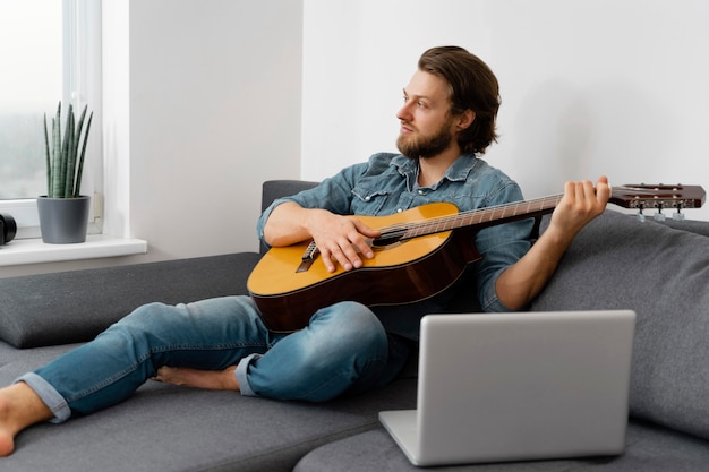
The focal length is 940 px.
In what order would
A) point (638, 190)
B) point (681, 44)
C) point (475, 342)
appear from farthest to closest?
1. point (681, 44)
2. point (638, 190)
3. point (475, 342)

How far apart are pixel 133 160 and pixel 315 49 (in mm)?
841

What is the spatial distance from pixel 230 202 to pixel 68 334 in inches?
49.0

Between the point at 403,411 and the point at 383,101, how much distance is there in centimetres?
161

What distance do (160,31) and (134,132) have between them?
1.23 feet

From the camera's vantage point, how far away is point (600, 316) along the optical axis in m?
1.64

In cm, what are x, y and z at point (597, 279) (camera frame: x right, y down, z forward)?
(52, 9, 203)

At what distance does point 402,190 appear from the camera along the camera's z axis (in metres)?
2.55

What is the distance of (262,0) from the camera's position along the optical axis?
3611 millimetres

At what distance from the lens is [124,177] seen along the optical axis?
11.1 ft

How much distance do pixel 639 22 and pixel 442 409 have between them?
1323mm

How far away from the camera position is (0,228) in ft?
10.1

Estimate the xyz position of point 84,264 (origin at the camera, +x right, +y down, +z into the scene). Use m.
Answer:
(-0.94, 0.10, 3.27)

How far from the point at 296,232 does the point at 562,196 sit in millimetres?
711

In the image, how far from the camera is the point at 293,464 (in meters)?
1.83

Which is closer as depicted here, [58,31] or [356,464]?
[356,464]

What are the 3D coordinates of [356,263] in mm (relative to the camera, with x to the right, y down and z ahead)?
(4, 62, 2135)

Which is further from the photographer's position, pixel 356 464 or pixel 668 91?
pixel 668 91

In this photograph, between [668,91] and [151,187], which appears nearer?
[668,91]

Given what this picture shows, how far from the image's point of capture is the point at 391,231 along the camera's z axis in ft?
7.44

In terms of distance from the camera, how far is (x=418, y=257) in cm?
209

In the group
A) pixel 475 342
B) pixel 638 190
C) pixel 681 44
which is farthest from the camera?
pixel 681 44

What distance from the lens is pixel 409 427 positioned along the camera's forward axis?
1.83m
